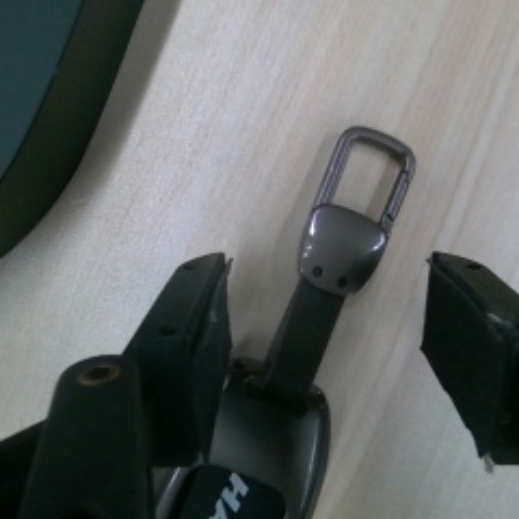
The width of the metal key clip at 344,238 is 21 millimeters.
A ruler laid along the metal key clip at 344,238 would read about 43 millimeters.
